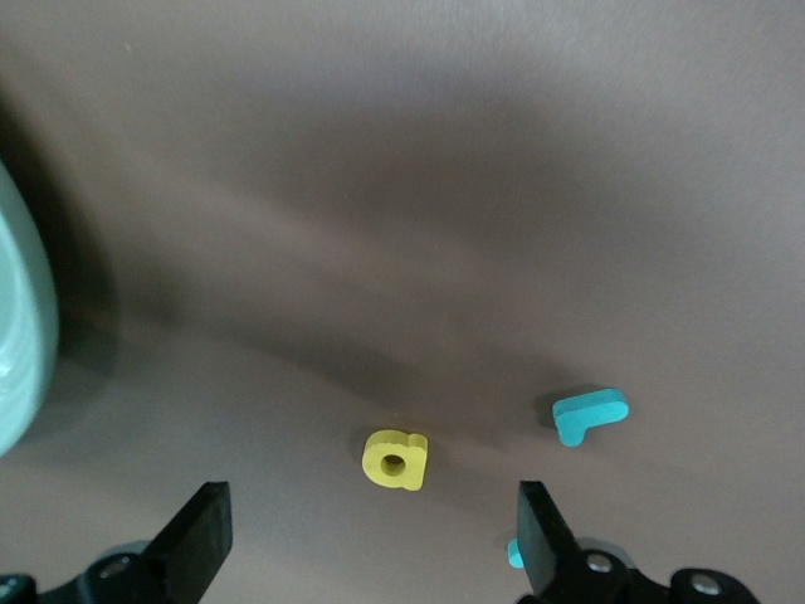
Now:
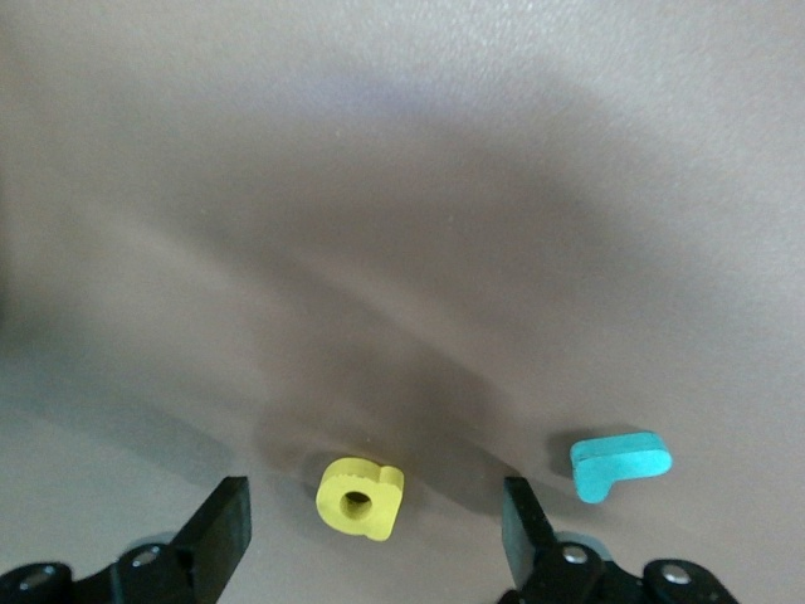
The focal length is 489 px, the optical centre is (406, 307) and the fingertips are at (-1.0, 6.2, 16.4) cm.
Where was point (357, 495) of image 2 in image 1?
[393, 457]
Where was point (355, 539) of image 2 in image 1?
[395, 490]
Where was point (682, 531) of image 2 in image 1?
[639, 458]
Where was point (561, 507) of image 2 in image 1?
[548, 452]
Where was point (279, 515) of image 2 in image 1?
[335, 478]
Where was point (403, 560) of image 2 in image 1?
[433, 502]
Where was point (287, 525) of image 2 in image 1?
[342, 485]
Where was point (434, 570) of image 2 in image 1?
[459, 508]
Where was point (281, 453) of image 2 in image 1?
[331, 431]
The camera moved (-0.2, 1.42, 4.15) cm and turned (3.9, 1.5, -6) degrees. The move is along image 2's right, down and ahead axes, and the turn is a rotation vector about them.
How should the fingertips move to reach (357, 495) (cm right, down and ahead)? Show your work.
Match in image 1: (393, 457)
Lens distortion: small
Without the rotation = (393, 457) rotated by (-3.9, -1.5, 6) degrees = (362, 492)
Shift in x = 362 - 357 = 5 px, too small to triangulate
Depth by eye ≈ 15.4 cm
Right of the camera = (x - centre x) * depth / focal length = (357 - 406) * 15.4 / 489 = -1.5 cm
Down from the camera = (y - centre y) * depth / focal length = (495 - 307) * 15.4 / 489 = 5.9 cm
From the fingertips = (right, down, depth) - fingertips = (-1.5, 5.9, 15.4) - (-1.0, 6.2, 16.4) = (-0.5, -0.3, -1.0) cm
Is that point where the fingertips would close? yes
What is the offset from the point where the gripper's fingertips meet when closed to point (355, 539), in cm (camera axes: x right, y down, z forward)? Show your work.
Match in image 1: (395, 490)
Lens distortion: small
Without the rotation = (395, 490) rotated by (-3.9, -1.5, 6) degrees = (360, 526)
Shift in y = 526 - 539 = -13 px
Pixels from centre = 526 - 307 = 219 px
Depth = (focal length * move down - pixels from centre * move ahead) / shift = (489 * 1.42 - 219 * 4.15) / (-13) = (694.38 - 908.85) / (-13) = -214.47 / (-13) = 16.5 cm
Right of the camera = (x - centre x) * depth / focal length = (355 - 406) * 16.5 / 489 = -1.7 cm
Down from the camera = (y - centre y) * depth / focal length = (539 - 307) * 16.5 / 489 = 7.8 cm
From the fingertips = (right, down, depth) - fingertips = (-1.7, 7.8, 16.5) - (-1.0, 6.2, 16.4) = (-0.7, 1.6, 0.1) cm
Is that point where the fingertips would close? maybe
